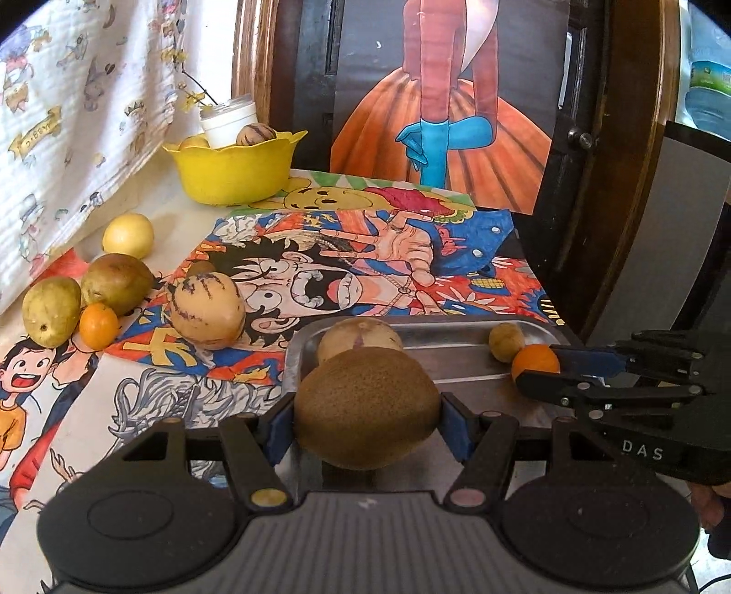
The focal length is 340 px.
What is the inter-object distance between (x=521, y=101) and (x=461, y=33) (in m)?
0.238

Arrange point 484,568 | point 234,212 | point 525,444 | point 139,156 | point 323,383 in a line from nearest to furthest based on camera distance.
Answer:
point 484,568 < point 525,444 < point 323,383 < point 139,156 < point 234,212

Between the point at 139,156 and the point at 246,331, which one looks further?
the point at 139,156

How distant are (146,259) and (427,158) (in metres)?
0.707

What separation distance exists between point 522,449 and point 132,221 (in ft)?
1.256

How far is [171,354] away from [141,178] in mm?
340

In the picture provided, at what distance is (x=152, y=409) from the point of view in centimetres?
16.3

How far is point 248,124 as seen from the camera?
388 millimetres

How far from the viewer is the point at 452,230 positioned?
37.6cm

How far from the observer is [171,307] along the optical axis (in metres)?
0.193

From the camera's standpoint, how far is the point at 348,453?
119 millimetres

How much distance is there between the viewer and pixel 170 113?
369 mm

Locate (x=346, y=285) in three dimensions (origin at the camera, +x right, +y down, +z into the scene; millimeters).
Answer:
(-19, -28, 299)

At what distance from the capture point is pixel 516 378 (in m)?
0.191

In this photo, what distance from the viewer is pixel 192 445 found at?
0.083m

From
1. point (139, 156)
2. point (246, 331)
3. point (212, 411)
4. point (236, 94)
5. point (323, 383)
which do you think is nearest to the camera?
point (323, 383)

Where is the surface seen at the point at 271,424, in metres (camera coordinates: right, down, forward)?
(-0.032, 0.036, 0.104)

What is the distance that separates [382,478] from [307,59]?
0.845 meters

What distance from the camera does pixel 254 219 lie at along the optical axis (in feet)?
1.269

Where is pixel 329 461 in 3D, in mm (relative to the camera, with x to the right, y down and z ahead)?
(-15, 57, 124)

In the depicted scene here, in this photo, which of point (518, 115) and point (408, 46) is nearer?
point (408, 46)

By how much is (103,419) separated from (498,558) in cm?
20.8
